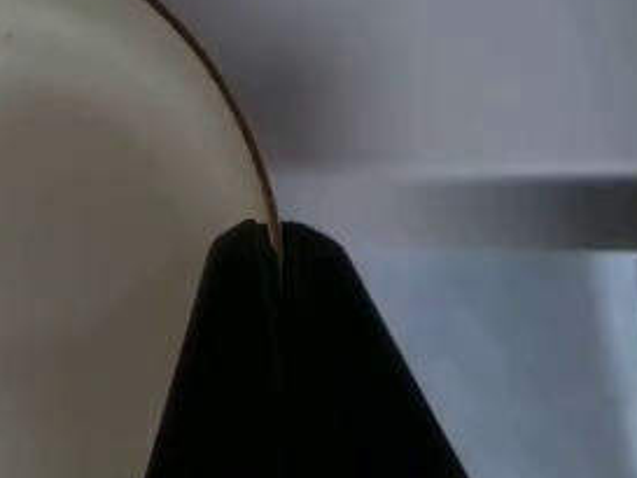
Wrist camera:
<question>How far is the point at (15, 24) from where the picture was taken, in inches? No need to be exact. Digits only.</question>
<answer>7</answer>
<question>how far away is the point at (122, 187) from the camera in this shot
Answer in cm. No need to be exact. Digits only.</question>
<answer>18</answer>
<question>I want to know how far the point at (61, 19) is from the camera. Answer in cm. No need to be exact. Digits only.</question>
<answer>17</answer>
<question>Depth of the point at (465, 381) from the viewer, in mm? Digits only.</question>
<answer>636</answer>
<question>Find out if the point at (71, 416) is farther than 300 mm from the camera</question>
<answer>Nope.</answer>
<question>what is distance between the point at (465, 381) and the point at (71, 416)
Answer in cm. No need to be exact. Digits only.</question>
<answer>50</answer>
